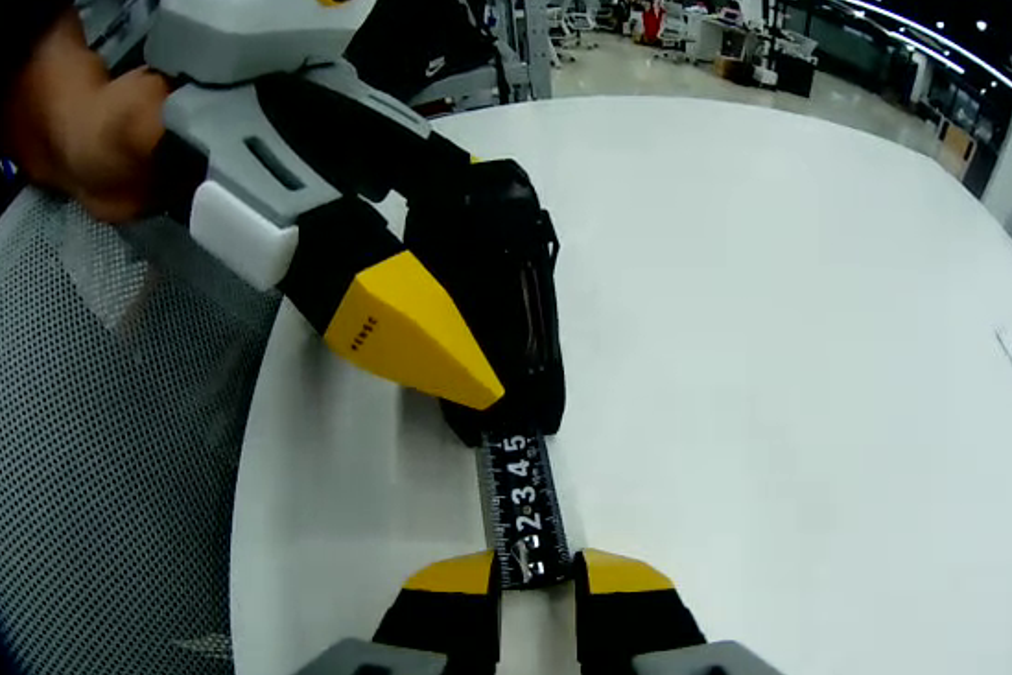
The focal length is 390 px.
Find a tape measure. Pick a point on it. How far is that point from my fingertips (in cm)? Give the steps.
Where the fingertips would meet: at (551, 547), depth ≈ 12.5 cm
Tape measure: at (520, 502), depth ≈ 12.2 cm
Forward = object depth − fingertip depth = 12.2 − 12.5 = -0.3 cm
Right of the fingertips ≈ -1.0 cm
Down from the fingertips ≈ -1.8 cm
Straight-line distance = √(forward² + right² + down²) = √((-0.3)² + (-1.0)² + (-1.8)²) = 2.1 cm
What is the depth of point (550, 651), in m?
0.107
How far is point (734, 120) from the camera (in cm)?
36.0
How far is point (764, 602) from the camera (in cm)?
10.8
